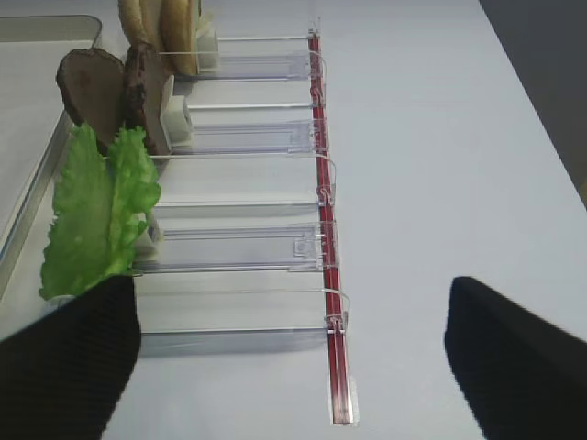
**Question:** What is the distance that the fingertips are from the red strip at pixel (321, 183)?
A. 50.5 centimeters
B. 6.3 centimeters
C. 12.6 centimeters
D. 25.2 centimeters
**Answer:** D

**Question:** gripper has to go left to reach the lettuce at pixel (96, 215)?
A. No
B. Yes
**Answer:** B

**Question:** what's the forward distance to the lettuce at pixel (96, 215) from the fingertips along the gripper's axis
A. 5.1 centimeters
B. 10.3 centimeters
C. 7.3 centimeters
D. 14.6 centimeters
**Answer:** B

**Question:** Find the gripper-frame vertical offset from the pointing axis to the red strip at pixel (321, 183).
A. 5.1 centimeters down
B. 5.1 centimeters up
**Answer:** A

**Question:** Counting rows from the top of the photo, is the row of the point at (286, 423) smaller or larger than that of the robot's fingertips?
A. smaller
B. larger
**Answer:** B

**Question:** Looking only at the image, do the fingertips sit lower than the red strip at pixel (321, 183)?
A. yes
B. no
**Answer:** A

